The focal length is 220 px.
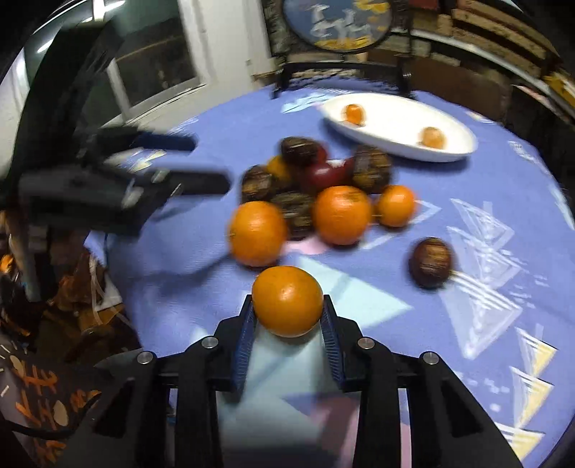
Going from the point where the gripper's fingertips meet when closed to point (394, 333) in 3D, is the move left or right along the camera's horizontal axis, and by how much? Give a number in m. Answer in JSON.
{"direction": "right", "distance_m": 0.067}

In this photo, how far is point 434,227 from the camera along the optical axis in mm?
175

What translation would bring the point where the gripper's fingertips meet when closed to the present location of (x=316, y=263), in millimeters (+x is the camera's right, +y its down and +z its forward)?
(19, -23, 37)

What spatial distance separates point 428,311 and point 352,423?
0.298 feet

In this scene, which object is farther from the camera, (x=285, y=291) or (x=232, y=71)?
(x=232, y=71)

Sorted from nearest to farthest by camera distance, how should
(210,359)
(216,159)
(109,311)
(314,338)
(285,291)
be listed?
1. (210,359)
2. (285,291)
3. (314,338)
4. (216,159)
5. (109,311)

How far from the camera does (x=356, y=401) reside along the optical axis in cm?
9.9

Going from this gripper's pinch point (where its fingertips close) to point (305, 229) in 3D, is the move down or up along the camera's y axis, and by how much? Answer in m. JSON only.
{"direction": "up", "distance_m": 0.049}

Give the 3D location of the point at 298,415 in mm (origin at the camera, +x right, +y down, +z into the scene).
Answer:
(5, 96, 98)

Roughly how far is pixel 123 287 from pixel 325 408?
199mm

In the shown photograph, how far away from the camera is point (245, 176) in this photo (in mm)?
199

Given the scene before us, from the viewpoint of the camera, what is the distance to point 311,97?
1.498 feet

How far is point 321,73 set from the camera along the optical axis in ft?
1.575

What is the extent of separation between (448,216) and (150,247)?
1.003 feet

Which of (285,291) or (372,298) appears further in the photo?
(372,298)

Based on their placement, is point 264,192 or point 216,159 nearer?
point 264,192

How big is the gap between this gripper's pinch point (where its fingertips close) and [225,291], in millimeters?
56

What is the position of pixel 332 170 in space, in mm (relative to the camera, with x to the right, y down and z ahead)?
(38, -65, 185)

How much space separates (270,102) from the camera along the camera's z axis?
0.470m

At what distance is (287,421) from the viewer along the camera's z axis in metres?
0.096

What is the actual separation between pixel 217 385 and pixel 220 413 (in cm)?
7.0

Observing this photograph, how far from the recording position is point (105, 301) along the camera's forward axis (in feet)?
1.680

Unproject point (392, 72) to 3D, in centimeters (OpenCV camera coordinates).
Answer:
(29.0, -48.3, 42.6)

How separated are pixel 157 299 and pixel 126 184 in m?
0.116

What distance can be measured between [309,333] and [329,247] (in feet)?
0.237

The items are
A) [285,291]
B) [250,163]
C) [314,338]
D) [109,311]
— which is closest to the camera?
[285,291]

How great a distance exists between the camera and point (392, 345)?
119 mm
